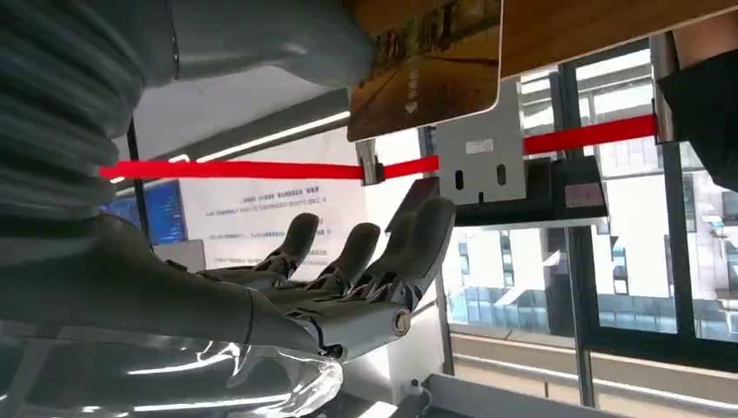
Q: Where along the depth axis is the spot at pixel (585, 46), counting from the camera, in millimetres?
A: 117 millimetres
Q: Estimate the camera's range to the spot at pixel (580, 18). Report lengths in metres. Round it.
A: 0.12 metres
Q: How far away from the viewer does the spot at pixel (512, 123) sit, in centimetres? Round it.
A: 87 centimetres
